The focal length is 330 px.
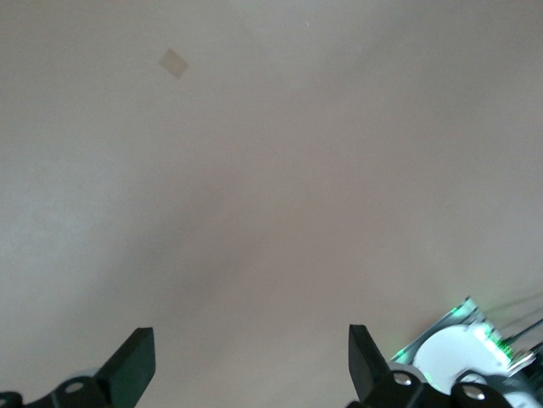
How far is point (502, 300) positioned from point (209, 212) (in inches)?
23.80

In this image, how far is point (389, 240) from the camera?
0.551 m

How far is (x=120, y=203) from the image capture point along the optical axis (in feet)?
1.481

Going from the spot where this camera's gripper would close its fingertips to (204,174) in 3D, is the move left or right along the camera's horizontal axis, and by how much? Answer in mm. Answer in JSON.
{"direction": "left", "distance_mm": 87}

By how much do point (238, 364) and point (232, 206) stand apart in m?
0.300

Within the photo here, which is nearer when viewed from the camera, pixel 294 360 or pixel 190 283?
pixel 190 283

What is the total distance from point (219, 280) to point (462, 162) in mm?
433

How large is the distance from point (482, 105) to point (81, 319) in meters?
0.695

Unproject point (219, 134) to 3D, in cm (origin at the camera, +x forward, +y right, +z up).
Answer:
(44.4, -7.4, 9.8)

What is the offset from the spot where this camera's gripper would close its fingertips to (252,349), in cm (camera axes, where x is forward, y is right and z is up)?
(41.5, -2.8, -18.8)

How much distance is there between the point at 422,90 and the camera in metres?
0.472

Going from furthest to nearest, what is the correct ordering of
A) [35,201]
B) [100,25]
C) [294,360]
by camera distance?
[294,360] > [35,201] > [100,25]

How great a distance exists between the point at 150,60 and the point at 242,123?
134mm

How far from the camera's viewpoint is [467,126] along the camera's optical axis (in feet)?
1.656

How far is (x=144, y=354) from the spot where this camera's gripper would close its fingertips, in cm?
5.1

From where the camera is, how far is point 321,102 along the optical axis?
1.486ft

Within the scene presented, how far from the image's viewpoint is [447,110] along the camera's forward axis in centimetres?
49.0

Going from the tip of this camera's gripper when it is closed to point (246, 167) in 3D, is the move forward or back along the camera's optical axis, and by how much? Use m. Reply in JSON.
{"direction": "forward", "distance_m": 0.302}

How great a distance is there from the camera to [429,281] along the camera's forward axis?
1.967 feet

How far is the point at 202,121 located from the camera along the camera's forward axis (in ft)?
1.426

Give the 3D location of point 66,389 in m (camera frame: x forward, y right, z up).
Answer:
(0.102, -0.065, -0.057)

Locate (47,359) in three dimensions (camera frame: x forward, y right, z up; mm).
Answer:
(513, -357, -238)

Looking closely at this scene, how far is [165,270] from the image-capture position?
0.498m

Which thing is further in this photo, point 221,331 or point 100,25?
point 221,331

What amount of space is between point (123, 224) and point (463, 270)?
59.0 cm

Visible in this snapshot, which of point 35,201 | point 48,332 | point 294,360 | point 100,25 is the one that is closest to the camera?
point 100,25

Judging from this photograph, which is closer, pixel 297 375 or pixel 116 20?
pixel 116 20
